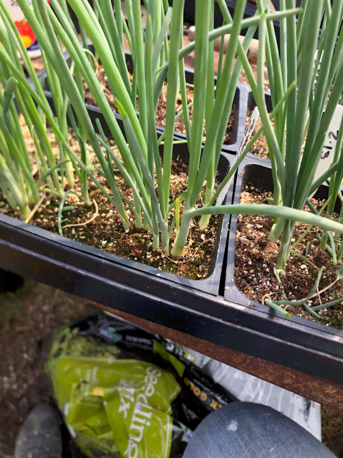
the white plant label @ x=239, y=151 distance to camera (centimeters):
33.2
